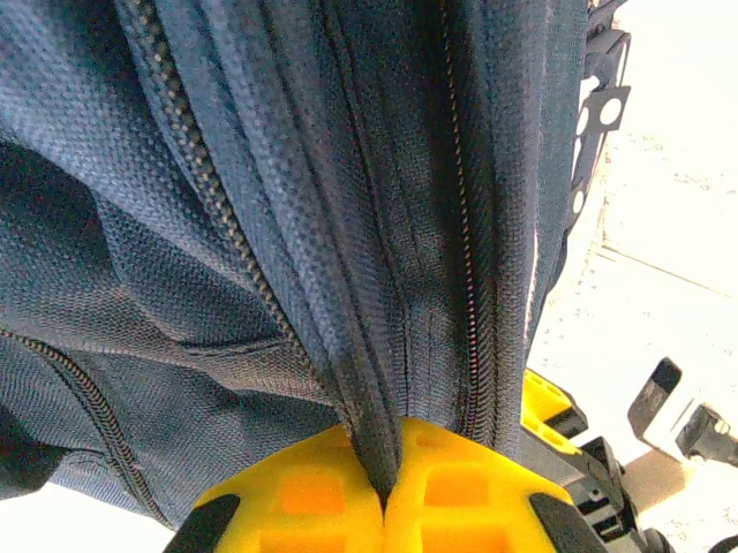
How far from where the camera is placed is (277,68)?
53 mm

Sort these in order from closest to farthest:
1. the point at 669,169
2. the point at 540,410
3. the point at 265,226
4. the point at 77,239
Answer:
the point at 265,226, the point at 77,239, the point at 540,410, the point at 669,169

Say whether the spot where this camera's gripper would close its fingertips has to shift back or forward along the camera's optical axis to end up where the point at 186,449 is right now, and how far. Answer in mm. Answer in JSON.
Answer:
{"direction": "forward", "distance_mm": 38}

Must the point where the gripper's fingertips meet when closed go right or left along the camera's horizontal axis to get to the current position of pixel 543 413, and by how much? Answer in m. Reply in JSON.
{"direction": "right", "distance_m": 0.102}

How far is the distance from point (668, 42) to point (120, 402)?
1.828 feet

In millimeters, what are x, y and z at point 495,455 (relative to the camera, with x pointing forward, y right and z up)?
(73, 20, -29)

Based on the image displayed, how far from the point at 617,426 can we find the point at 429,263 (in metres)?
0.792

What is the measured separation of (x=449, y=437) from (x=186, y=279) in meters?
0.057

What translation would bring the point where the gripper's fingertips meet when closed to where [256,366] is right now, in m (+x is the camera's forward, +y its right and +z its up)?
(0.002, -0.026, 0.016)

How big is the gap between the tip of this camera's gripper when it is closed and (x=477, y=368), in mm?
27

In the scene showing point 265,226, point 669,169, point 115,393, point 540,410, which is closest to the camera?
point 265,226

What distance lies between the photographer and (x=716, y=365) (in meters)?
0.720

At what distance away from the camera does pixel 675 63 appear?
46.4 centimetres

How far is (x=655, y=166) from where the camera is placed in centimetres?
60.3

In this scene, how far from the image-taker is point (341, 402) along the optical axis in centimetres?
7.0

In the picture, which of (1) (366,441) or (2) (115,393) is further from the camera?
(2) (115,393)

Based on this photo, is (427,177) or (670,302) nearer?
(427,177)

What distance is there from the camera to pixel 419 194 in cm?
8.8

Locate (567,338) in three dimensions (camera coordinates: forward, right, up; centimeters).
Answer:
(82.9, 35.5, -11.2)

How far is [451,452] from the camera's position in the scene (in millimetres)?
75

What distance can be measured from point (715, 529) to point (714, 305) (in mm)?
344

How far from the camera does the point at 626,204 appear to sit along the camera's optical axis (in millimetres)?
711

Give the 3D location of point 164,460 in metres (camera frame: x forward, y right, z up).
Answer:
(0.135, -0.063, -0.055)

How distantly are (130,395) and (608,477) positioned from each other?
0.214m

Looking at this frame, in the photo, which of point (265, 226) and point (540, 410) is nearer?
point (265, 226)

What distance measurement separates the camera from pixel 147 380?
120mm

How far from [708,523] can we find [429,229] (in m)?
0.816
